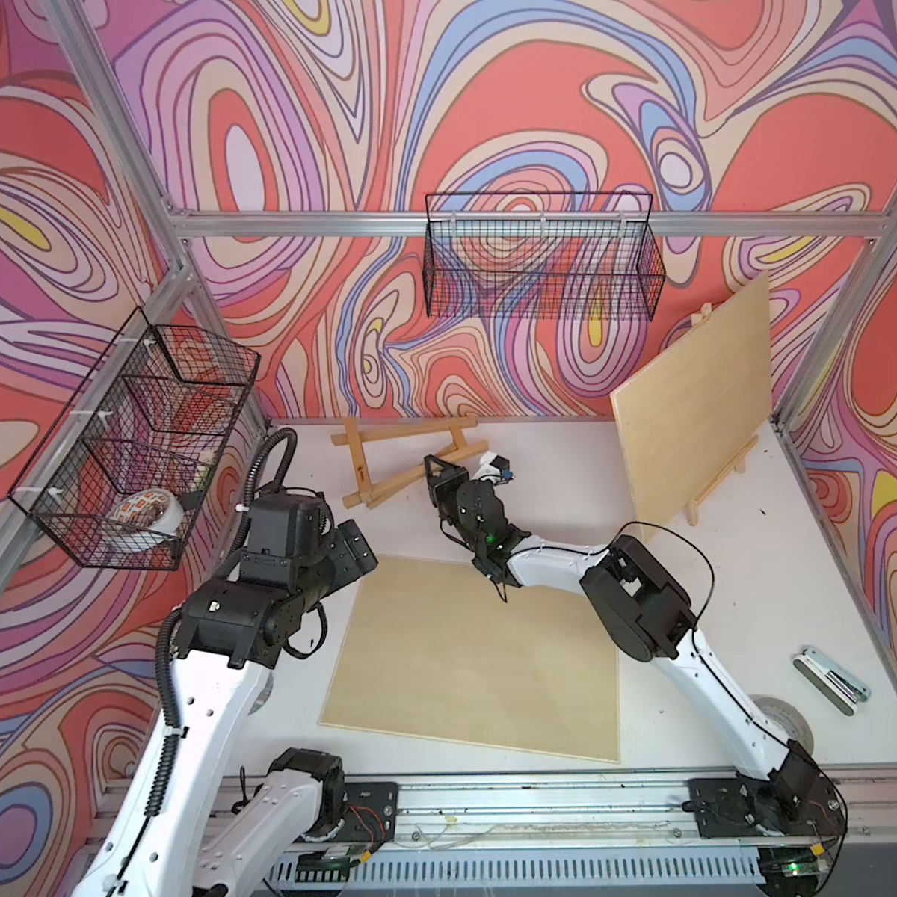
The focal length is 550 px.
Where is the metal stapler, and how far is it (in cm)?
(832, 679), 84.1 cm
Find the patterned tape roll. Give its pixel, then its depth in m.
(161, 510), 0.728 m
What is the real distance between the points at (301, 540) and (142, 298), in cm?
60.1
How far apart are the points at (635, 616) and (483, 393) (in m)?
0.700
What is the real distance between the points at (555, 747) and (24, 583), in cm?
71.2
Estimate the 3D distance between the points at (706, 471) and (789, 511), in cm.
20.9
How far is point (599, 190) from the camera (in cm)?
89.9
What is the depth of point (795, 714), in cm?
79.2
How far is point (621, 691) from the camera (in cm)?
85.3
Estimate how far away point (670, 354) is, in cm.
82.9
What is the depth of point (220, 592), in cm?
46.8
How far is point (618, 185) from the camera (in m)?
0.893
